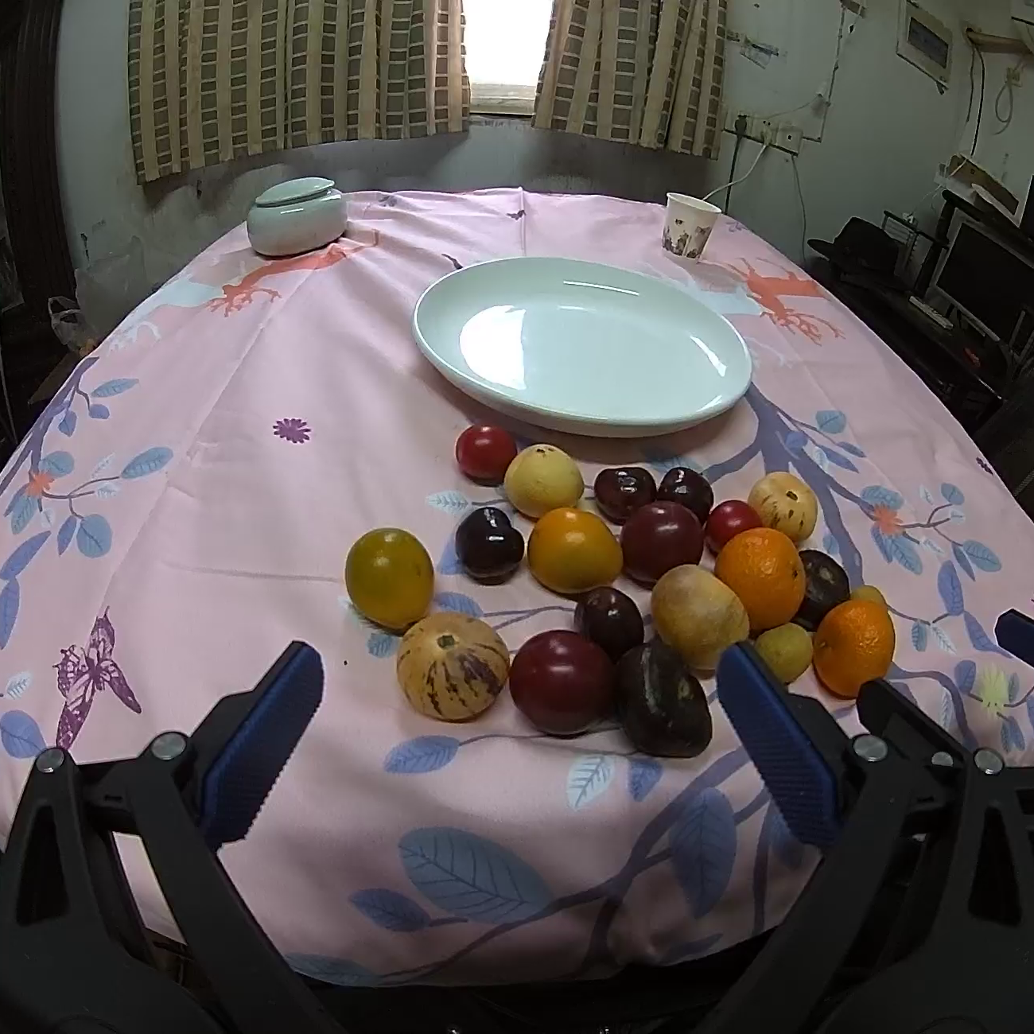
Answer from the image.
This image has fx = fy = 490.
Operator: Let's figure out how wide the tan striped melon-like fruit near (453,666) is. Measure in inches. Return JSON.
Robot: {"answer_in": 1.6}
Operator: How much distance separates the camera from the paper cup near (687,220), in inches? Return JSON.
Robot: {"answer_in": 19.9}
Operator: What's the camera's distance to the tan striped melon-like fruit near (453,666), in inches? Return JSON.
Robot: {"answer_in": 6.4}
